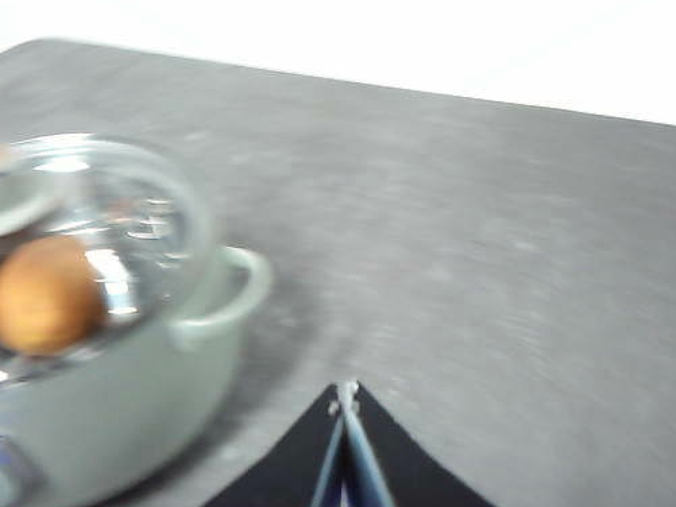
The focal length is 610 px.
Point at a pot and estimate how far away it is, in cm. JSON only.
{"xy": [18, 434], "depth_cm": 30.3}
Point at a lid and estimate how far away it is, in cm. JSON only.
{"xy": [84, 229], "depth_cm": 45.7}
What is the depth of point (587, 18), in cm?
67.1
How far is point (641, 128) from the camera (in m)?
0.699
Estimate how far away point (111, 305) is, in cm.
46.0
